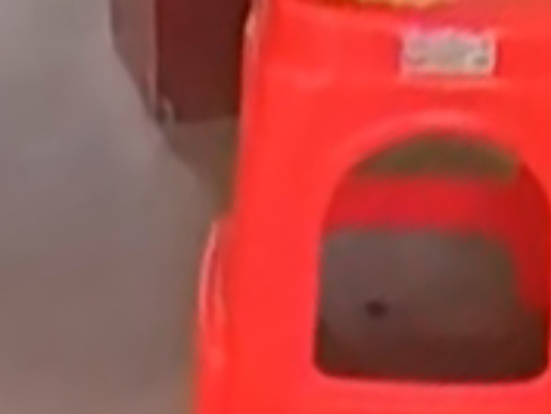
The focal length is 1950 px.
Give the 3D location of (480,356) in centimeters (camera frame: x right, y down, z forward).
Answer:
(21.5, 15.7, 203.7)

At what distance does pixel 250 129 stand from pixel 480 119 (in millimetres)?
197

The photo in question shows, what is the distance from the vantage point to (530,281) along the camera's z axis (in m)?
1.902

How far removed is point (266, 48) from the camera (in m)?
1.571

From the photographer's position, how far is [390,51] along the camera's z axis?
1565 mm

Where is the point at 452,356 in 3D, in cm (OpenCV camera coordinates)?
(18.6, 15.7, 204.3)

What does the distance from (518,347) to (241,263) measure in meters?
0.472

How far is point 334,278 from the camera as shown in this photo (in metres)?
1.952

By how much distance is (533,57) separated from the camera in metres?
1.501

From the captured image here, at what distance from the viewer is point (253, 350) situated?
5.428 feet

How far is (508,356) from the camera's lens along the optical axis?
203.2 centimetres

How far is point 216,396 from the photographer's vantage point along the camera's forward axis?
167.5 cm

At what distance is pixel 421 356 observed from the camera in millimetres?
2058

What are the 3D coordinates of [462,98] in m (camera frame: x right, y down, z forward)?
(0.145, -0.084, 1.506)
